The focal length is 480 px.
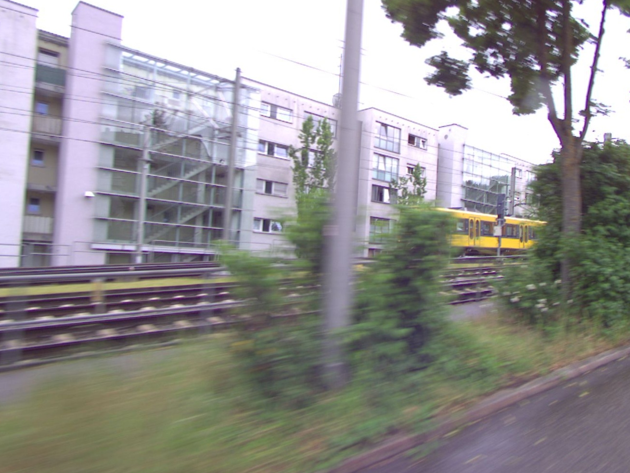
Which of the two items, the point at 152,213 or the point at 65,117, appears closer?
the point at 65,117

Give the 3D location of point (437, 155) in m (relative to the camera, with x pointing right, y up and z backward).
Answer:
(12.10, 7.66, -46.47)

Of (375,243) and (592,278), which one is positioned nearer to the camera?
(375,243)

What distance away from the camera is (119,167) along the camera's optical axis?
31.3 metres

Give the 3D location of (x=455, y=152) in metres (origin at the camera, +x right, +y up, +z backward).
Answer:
(14.13, 8.12, -47.14)

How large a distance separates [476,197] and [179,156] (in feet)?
101

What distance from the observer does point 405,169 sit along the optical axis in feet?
143

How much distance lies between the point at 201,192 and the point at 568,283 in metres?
28.1

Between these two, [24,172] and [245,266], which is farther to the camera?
[24,172]

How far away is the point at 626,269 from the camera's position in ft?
22.9

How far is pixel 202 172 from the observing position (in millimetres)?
32648

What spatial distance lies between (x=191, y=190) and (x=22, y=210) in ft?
33.2

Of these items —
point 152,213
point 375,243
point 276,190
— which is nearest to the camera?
point 375,243

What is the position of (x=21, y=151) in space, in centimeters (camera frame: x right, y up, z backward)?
(-1523, 423, -2576)

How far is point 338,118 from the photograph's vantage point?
4.34m

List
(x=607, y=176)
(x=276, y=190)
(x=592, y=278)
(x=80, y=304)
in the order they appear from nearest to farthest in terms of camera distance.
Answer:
(x=592, y=278) → (x=607, y=176) → (x=80, y=304) → (x=276, y=190)

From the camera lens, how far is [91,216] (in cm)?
2714

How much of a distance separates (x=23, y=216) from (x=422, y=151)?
3255 centimetres

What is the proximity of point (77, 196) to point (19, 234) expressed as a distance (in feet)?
10.7

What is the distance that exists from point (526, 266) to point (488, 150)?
47.3m

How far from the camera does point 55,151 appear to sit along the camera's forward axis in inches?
1148

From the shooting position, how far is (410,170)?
1760 inches

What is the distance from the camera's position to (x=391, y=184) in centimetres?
4104
